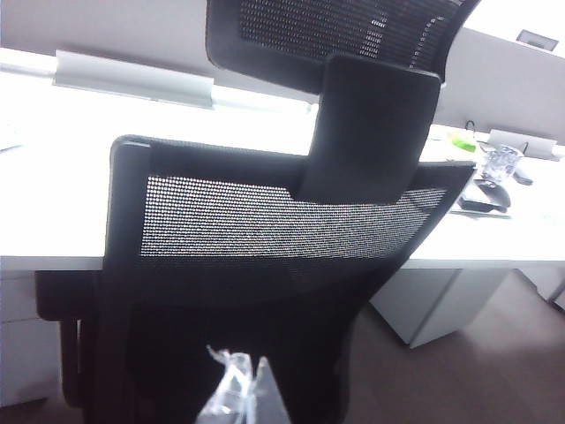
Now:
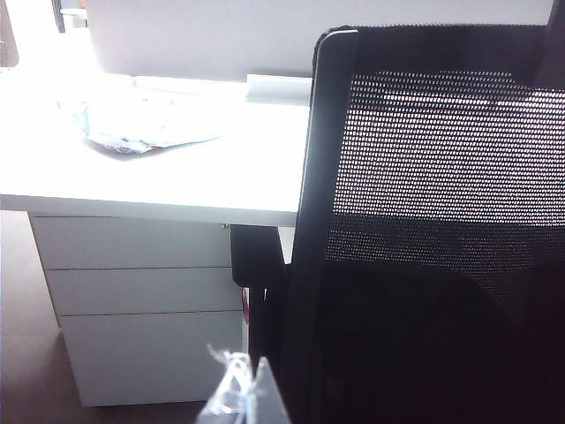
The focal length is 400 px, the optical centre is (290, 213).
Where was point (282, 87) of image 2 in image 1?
[97, 71]
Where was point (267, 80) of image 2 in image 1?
[78, 62]
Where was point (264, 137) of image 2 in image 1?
[73, 145]
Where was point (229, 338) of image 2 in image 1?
[41, 344]
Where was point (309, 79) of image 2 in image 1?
[129, 66]
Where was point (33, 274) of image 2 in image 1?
out of view
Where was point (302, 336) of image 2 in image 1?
[112, 373]
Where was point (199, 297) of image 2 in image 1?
[1, 309]
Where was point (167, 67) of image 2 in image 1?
out of view
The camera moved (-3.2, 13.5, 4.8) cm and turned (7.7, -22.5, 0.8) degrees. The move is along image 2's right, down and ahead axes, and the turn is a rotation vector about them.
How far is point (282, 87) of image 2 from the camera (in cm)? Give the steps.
Same point in image 1: (97, 71)
Lens distortion: small
Without the rotation = (97, 71) rotated by (-7.7, 22.5, -0.8) degrees = (269, 142)
Disparity in y = 142 − 87 = 55 px
Pixels from centre = 142 − 213 = -71 px
Depth = (focal length × move down − pixels from centre × move ahead) ÷ disparity = (400 × 13.5 − (-71) × 4.8) ÷ 55 = (5400 − (-340.8)) ÷ 55 = 5740.8 ÷ 55 = 104.4 cm
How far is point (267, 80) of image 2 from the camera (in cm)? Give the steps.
Same point in image 1: (78, 62)
Lens distortion: small
Without the rotation = (78, 62) rotated by (-7.7, 22.5, -0.8) degrees = (255, 136)
Disparity in y = 136 − 80 = 56 px
Pixels from centre = 136 − 213 = -77 px
Depth = (focal length × move down − pixels from centre × move ahead) ÷ disparity = (400 × 13.5 − (-77) × 4.8) ÷ 56 = (5400 − (-369.6)) ÷ 56 = 5769.6 ÷ 56 = 103.0 cm
